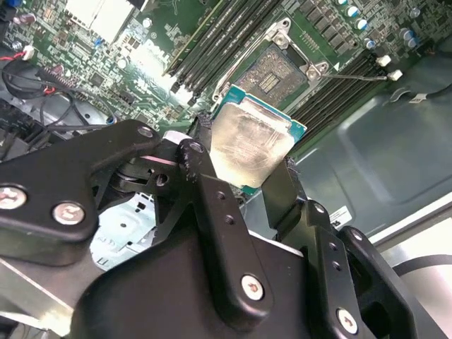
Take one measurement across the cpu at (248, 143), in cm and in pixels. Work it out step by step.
Physical size ≈ 4.2 cm
Edge pixels: (211, 122), (279, 161)
Size in the image = √((279 − 211)² + (161 − 122)²) = 78 px
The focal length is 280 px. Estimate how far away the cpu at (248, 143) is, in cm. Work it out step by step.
Depth = focal length × physical size / size in the image = 280 × 4.2 / 78 = 15.1 cm
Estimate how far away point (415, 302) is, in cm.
8.9
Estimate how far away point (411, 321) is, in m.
0.081
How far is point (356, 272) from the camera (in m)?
0.104
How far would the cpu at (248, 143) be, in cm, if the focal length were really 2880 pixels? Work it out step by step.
Depth = focal length × physical size / size in the image = 2880 × 4.2 / 78 = 155.1 cm
